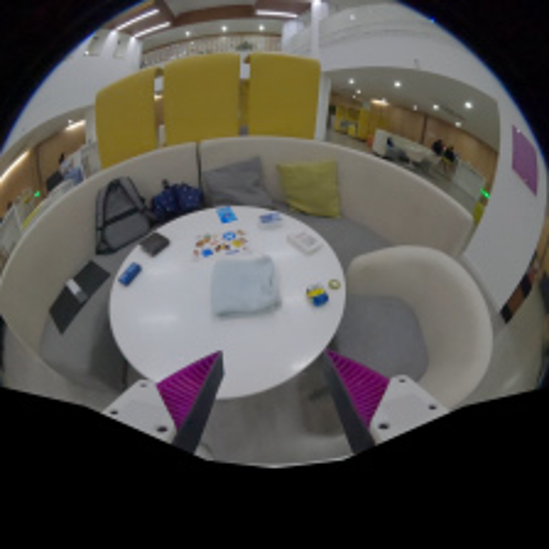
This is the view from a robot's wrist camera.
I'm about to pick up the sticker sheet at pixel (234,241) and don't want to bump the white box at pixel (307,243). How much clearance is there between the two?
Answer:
14.2 centimeters
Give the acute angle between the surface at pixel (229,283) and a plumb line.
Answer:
86°
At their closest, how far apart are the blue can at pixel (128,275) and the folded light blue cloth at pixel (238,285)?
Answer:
27.3 centimeters
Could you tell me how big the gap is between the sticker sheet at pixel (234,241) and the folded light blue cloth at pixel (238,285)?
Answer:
5.3 centimeters
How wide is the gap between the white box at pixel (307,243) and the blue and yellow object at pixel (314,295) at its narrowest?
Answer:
16.0 centimeters
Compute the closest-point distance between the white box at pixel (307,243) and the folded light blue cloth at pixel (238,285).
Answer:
12.6 centimeters
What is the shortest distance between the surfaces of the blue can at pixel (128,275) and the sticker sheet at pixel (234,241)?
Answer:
20.4 centimeters
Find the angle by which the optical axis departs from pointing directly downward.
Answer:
44°
